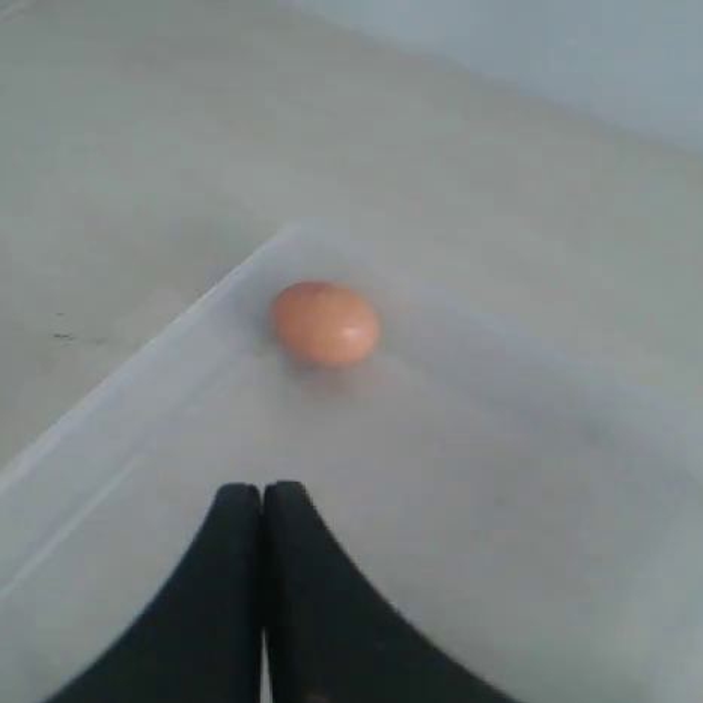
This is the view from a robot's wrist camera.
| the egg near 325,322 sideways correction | Right by 4 cm |
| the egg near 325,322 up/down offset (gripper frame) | Down by 5 cm |
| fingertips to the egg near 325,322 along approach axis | 24 cm |
